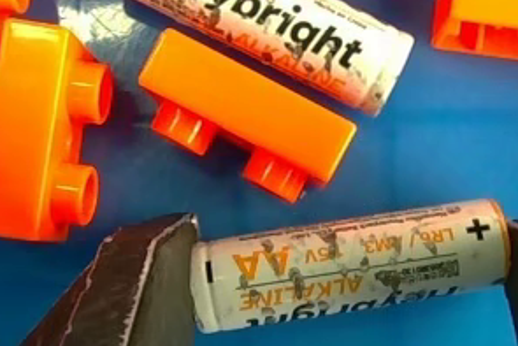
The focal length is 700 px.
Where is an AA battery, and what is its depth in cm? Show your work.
Position in the image: (352, 266)
Edges: (344, 220), (358, 309)
Size in the image = √((358 − 344)² + (309 − 220)²) = 90 px
Real size ≈ 1.4 cm
Depth = focal length × real size / size in the image = 700 × 1.4 / 90 = 10.9 cm
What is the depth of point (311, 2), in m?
0.100
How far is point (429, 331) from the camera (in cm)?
10.6
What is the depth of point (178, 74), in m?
0.097
